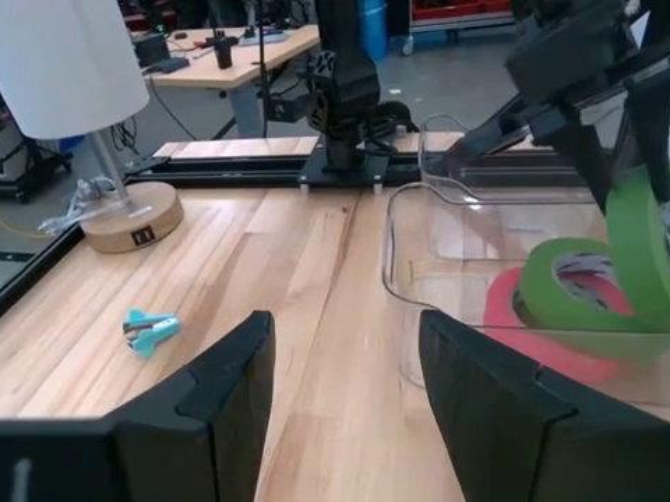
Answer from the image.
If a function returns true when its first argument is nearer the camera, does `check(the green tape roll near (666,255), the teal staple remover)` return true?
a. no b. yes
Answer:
b
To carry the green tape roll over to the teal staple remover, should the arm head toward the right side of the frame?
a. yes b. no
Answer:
b
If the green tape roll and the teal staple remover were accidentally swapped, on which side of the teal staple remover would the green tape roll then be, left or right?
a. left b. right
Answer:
a
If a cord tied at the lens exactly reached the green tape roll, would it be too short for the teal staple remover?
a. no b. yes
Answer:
b
